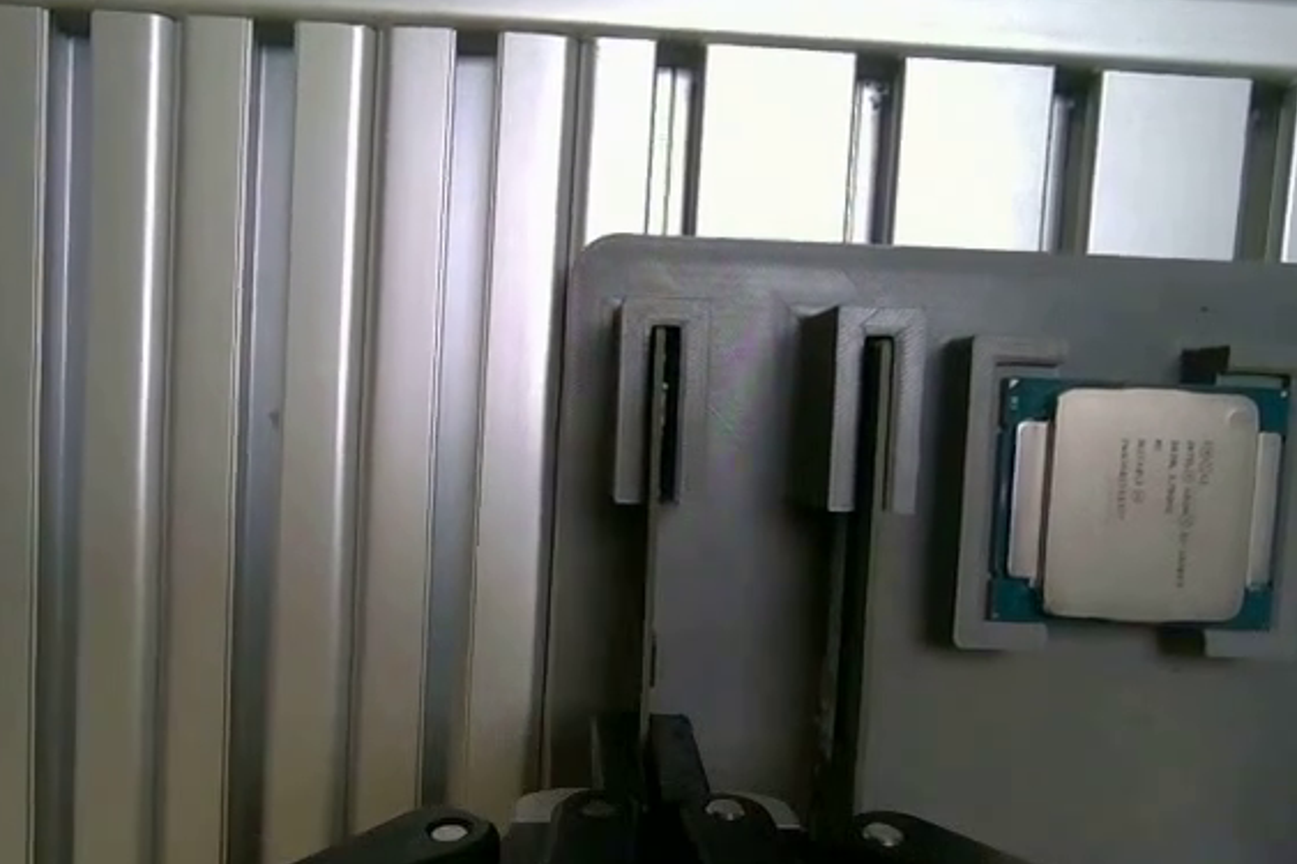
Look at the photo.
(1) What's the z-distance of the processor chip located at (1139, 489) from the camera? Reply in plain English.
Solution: The z-distance from the camera to the processor chip located at (1139, 489) is 163 mm.
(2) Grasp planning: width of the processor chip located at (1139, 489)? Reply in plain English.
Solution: The processor chip located at (1139, 489) is approximately 50 mm in width.
